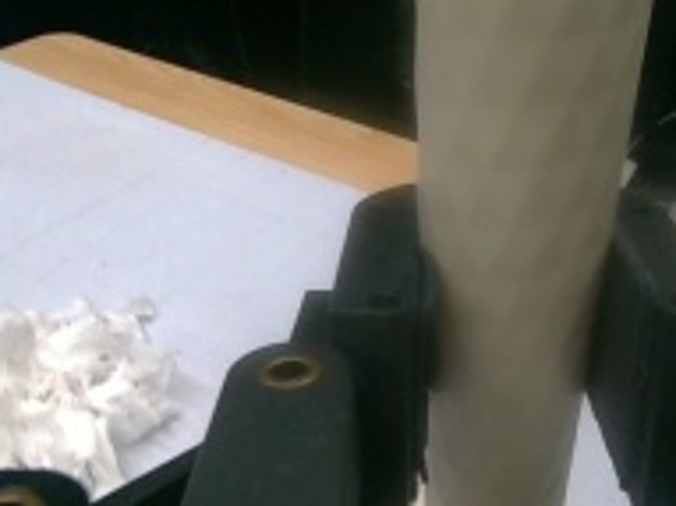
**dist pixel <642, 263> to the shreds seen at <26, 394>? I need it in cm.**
26.0 cm

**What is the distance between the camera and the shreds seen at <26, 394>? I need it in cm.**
29.3 cm

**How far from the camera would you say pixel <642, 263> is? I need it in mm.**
81 mm

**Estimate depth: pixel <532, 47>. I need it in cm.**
6.8 cm

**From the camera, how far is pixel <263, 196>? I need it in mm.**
439 mm

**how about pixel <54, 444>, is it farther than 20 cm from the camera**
yes

